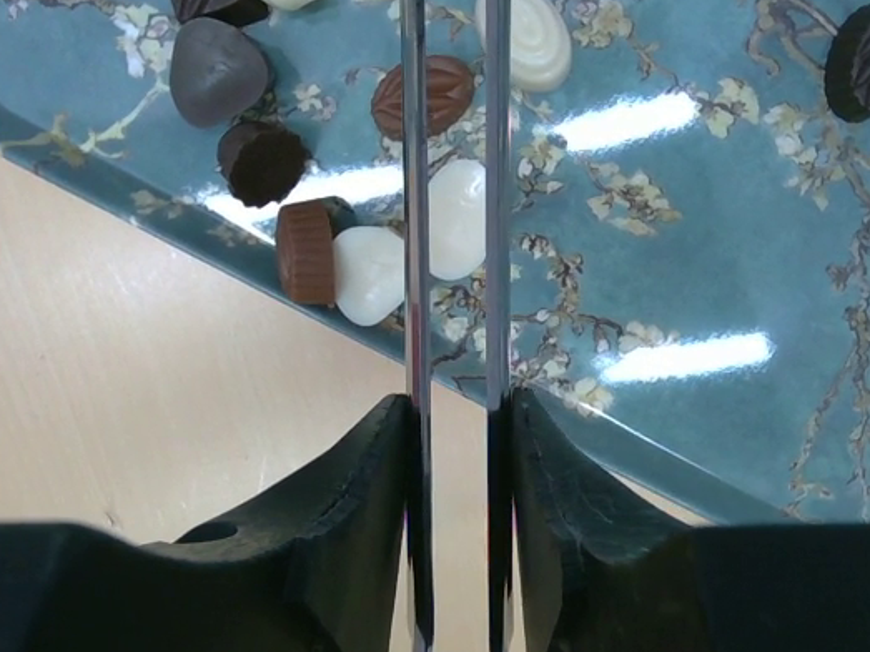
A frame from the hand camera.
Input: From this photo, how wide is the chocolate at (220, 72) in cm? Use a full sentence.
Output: The chocolate at (220, 72) measures 3.1 cm across.
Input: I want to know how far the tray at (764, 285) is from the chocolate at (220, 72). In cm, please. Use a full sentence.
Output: The actual distance between the tray at (764, 285) and the chocolate at (220, 72) is close to 19.6 cm.
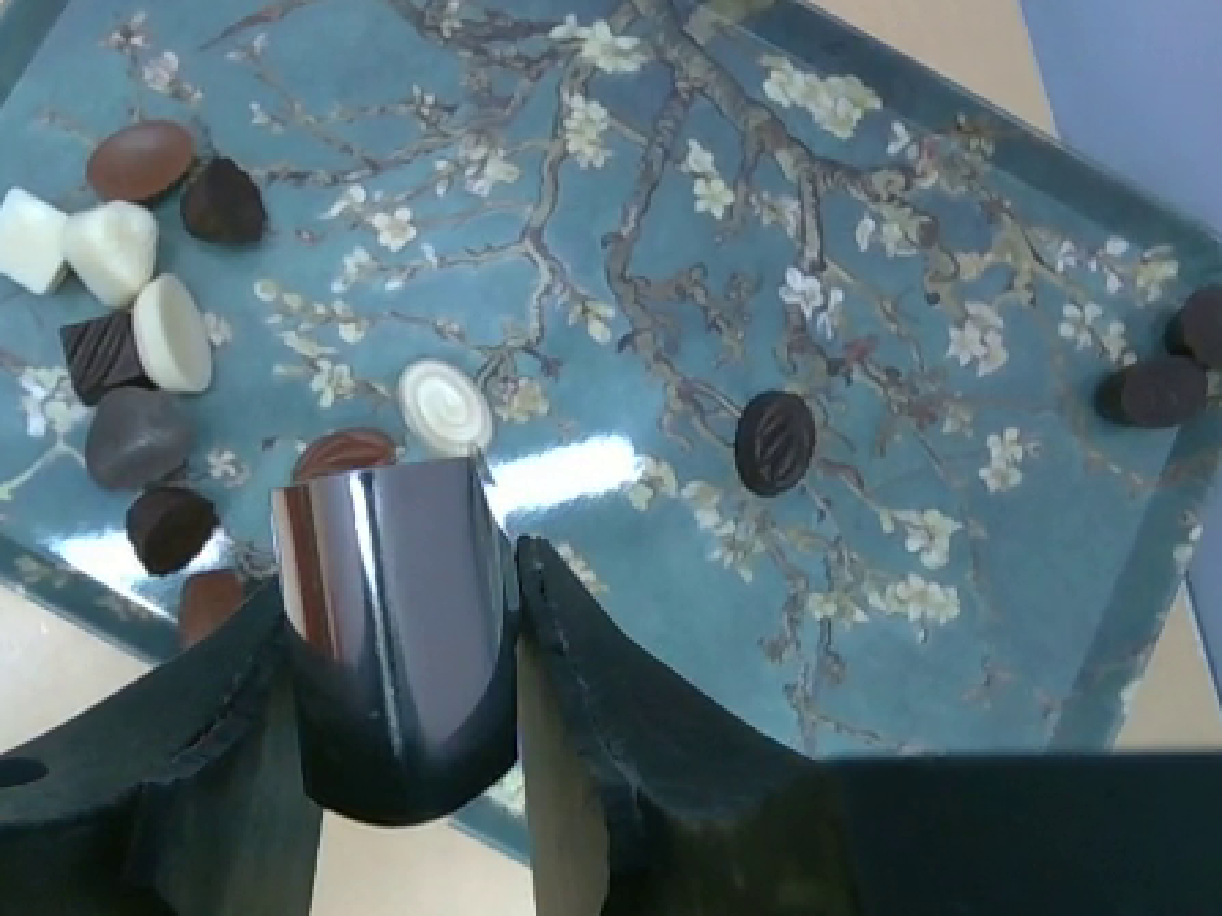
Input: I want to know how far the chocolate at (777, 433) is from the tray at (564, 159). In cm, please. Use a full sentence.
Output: The actual distance between the chocolate at (777, 433) and the tray at (564, 159) is close to 12.1 cm.
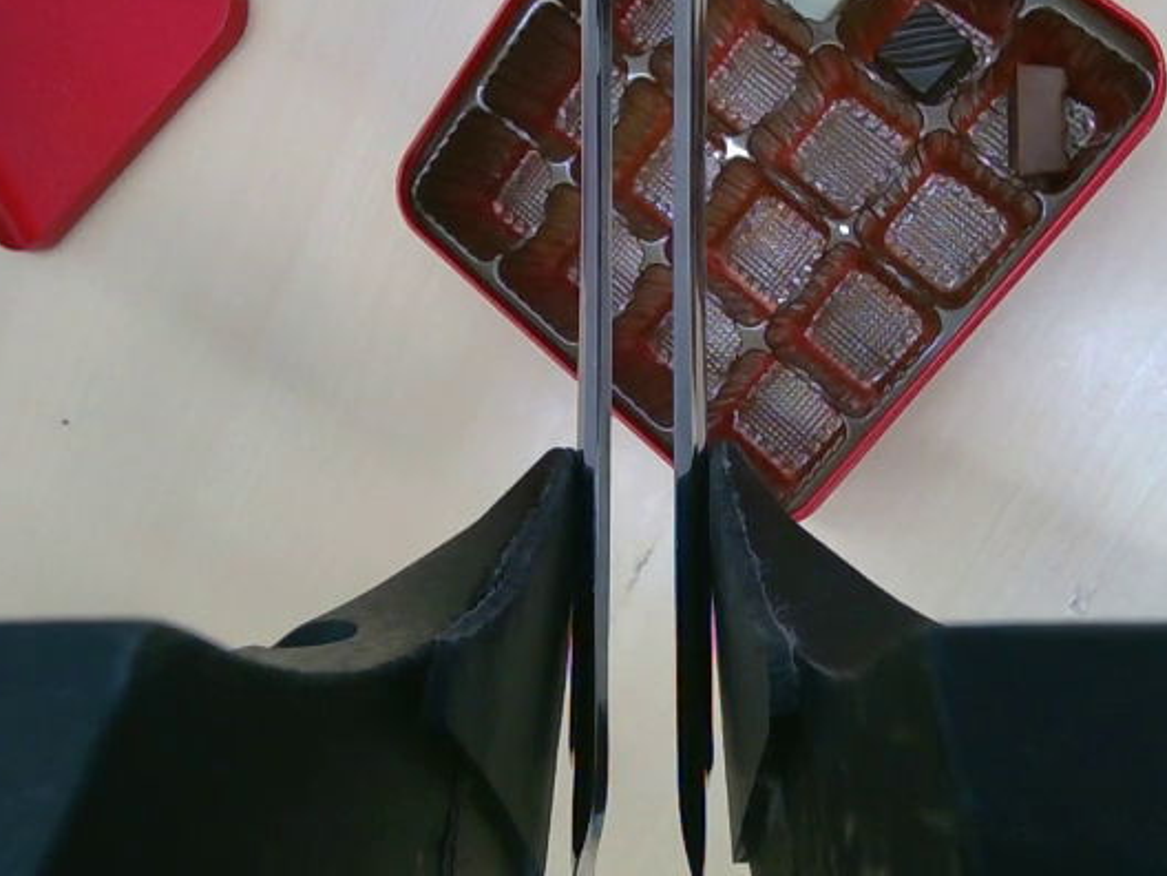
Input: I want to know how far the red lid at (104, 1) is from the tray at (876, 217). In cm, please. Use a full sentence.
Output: The actual distance between the red lid at (104, 1) and the tray at (876, 217) is close to 37.9 cm.
